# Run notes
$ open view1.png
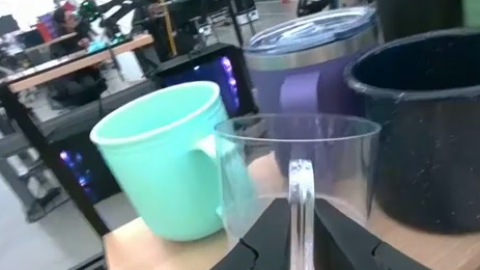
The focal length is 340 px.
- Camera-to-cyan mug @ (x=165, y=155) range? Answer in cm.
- 18.6 cm
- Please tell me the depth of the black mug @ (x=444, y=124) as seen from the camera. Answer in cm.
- 14.0 cm
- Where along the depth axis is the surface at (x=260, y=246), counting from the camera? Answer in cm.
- 7.0 cm
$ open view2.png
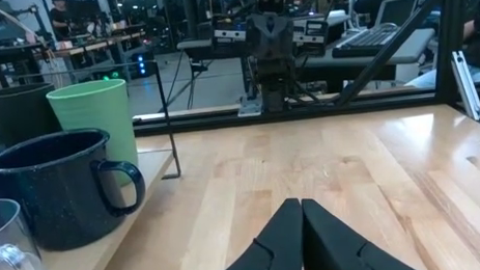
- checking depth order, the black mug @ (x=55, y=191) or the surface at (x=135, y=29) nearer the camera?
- the black mug @ (x=55, y=191)
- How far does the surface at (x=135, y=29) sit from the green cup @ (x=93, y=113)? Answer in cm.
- 475.4 cm
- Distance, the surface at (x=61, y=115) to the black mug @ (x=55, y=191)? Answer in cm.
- 11.9 cm
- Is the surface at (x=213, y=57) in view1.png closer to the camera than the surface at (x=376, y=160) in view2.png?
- no
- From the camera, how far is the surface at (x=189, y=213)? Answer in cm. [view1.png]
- 20.5 cm
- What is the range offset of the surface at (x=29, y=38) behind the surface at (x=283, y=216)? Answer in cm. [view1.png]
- 224.4 cm
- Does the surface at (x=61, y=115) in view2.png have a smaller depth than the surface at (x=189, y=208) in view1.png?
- no
